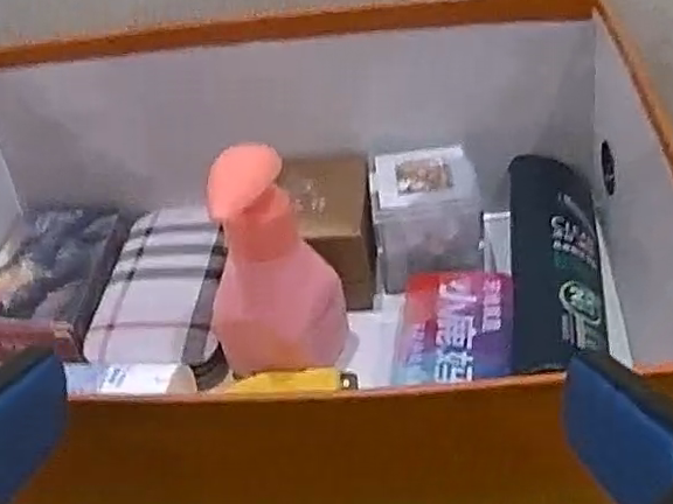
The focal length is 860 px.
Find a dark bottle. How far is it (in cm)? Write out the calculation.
Position in the image: (556, 265)
Endpoints: (511, 264), (602, 264)
Size in pixels = 602 − 511 = 91 px
True size ≈ 3.9 cm
Distance from the camera = focal length × true size / size in pixels = 860 × 3.9 / 91 = 36.9 cm
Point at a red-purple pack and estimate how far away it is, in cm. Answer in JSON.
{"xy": [457, 329], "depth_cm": 34.4}
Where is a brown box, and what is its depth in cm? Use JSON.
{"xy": [334, 212], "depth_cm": 36.8}
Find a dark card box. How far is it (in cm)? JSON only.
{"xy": [42, 271], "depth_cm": 39.4}
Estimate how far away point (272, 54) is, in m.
0.378
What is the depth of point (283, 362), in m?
0.334
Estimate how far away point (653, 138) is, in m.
0.280
